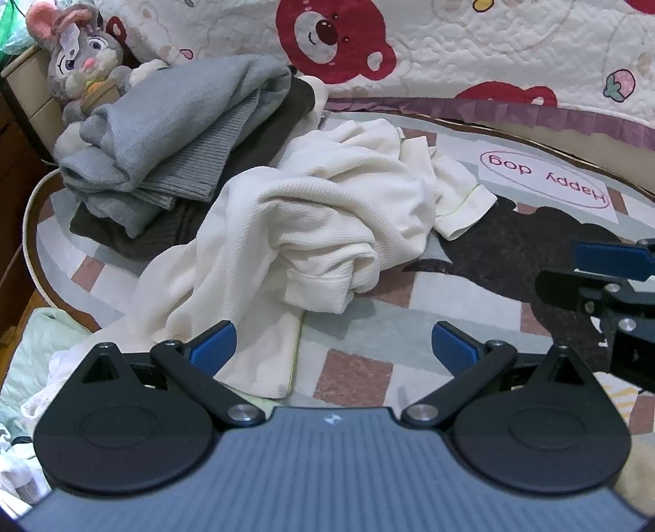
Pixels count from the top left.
1. Report the depth difference of the spot at (570, 129) with respect to the spot at (483, 258). I need it in cm.
The offset in depth of the spot at (570, 129) relative to the spot at (483, 258) is 6.6 centimeters.
2. does the spot at (203, 401) sit closer to the lens than the spot at (405, 61) does
Answer yes or no.
Yes.
3. The spot at (163, 137) is how far from the camera? I need it in cm.
The estimated depth of the spot at (163, 137) from the camera is 24.8 centimeters.
4. the depth at the spot at (391, 393)? I need it in cm.
The distance between the camera and the spot at (391, 393) comes out to 25.7 centimeters.
5. depth of the spot at (107, 273)
I need it in cm.
Measured from the camera, the spot at (107, 273) is 36.0 centimeters away.
6. Estimate how far the spot at (107, 273) lies from the spot at (163, 137) in the physical scene. I need it in cm.
The distance from the spot at (163, 137) to the spot at (107, 273) is 24.7 centimeters.
